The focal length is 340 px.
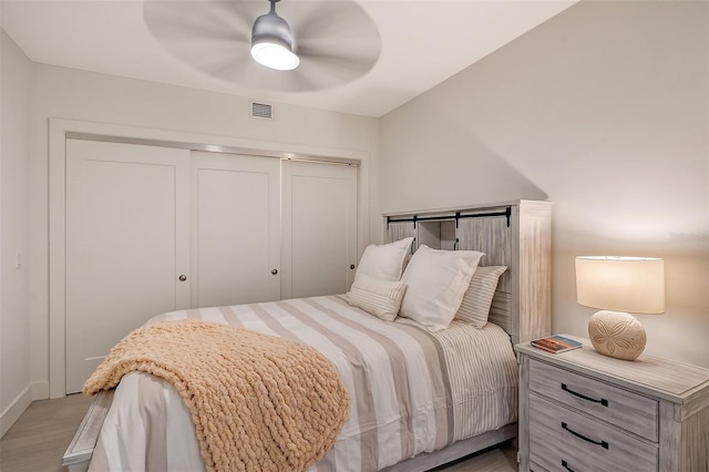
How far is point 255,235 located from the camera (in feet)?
11.1

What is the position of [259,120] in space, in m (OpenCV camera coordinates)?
(-0.92, -1.13, 3.31)

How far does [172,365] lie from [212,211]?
2141 mm

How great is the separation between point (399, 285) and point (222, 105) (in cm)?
236

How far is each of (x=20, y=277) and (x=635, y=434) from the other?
3.65 metres

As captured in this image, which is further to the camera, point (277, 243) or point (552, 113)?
point (277, 243)

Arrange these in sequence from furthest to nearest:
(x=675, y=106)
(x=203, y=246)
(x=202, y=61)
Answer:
(x=203, y=246)
(x=202, y=61)
(x=675, y=106)

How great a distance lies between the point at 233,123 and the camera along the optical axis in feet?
10.5

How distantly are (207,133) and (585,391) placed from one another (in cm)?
328

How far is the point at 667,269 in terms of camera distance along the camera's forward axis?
158 cm

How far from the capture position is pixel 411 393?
163 centimetres

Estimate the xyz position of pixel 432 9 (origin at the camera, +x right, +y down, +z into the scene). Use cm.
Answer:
(46, -133, 199)

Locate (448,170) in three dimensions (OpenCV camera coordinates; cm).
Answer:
(80, -57, 292)

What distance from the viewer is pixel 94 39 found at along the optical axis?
7.59ft

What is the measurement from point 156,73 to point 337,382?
9.31 ft

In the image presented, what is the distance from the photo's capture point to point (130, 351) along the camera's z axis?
4.92 feet

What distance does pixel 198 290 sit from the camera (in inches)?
125

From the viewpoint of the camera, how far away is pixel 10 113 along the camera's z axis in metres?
2.27

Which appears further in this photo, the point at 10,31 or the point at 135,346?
the point at 10,31

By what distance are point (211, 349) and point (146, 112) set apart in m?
2.38

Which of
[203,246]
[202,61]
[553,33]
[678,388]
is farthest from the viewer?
[203,246]

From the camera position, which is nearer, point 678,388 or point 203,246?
point 678,388

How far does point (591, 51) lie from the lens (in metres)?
1.88
